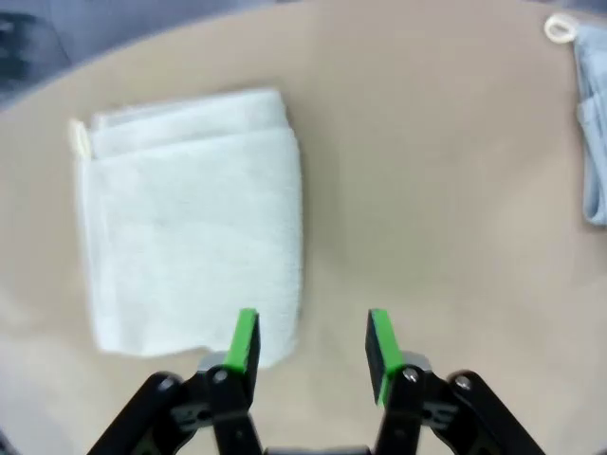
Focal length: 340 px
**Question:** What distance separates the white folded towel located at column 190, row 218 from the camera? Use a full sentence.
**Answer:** The depth at the white folded towel located at column 190, row 218 is 0.254 m.

